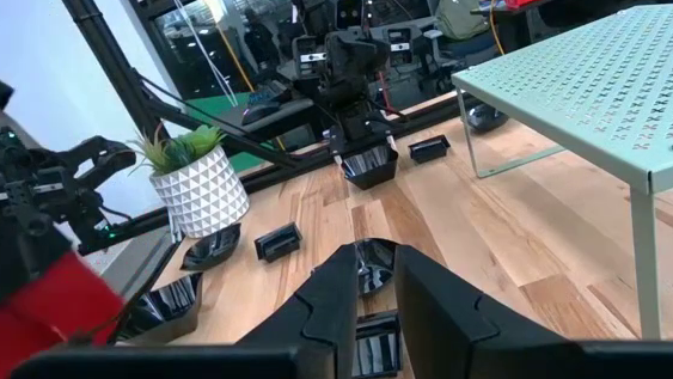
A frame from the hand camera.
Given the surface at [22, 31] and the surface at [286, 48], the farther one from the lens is the surface at [22, 31].
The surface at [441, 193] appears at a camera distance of 50.1 cm.
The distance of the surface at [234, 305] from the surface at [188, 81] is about 337.8 cm.
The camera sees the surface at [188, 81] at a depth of 342.7 cm.
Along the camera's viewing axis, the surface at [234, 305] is 45.0 cm out.
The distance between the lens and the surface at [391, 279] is 37.5 cm.
